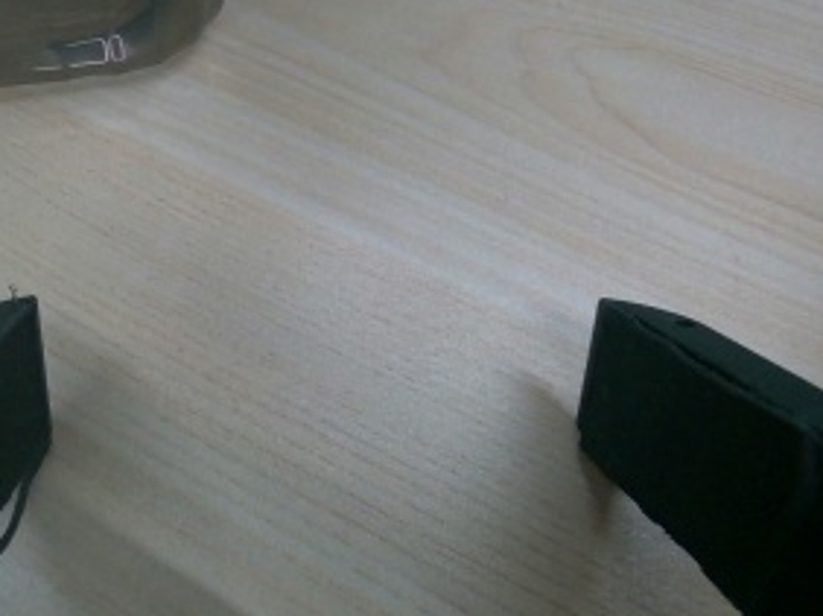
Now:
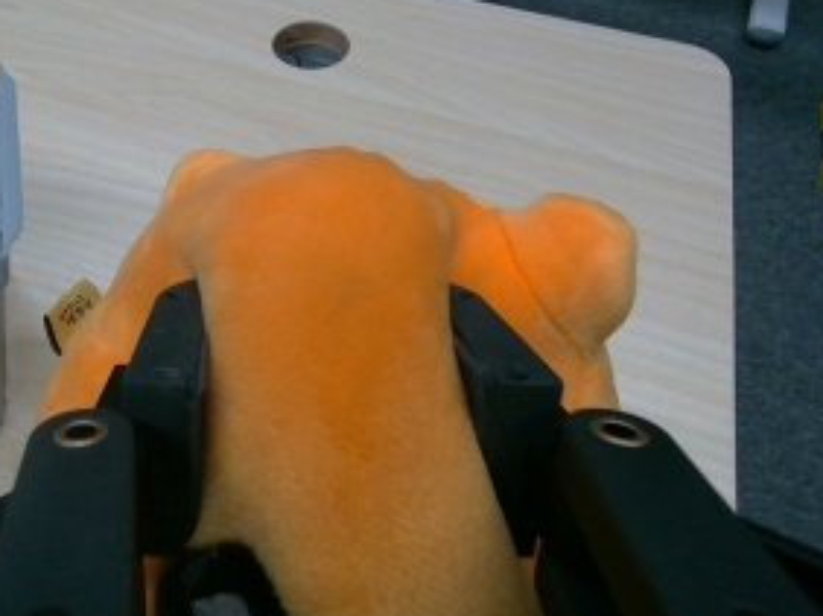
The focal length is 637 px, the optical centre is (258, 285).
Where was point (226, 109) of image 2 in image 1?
out of view
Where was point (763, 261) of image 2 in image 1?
out of view
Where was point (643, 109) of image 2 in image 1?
out of view
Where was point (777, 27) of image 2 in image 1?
out of view
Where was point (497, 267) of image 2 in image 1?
out of view
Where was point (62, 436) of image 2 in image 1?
on the gripper
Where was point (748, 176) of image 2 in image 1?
out of view
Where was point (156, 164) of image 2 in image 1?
out of view
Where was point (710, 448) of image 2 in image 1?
out of view
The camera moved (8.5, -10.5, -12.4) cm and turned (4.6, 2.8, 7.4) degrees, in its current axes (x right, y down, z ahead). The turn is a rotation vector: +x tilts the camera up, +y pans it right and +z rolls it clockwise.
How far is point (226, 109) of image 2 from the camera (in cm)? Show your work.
Same point in image 1: out of view, so can't triangulate
Depth ≈ 37.7 cm
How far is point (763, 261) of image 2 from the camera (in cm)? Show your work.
Same point in image 1: out of view, so can't triangulate
Depth ≈ 102.8 cm
